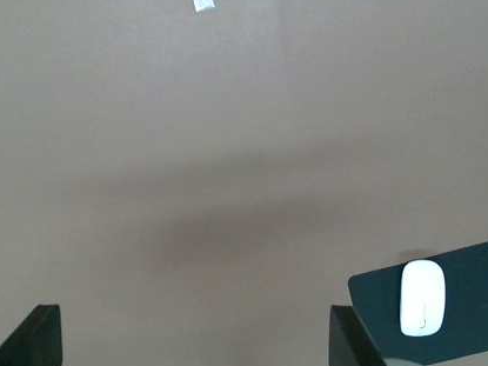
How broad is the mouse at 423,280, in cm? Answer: Somewhere near 5.8 centimeters.
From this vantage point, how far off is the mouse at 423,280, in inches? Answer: It's roughly 24.0 inches from the lens.
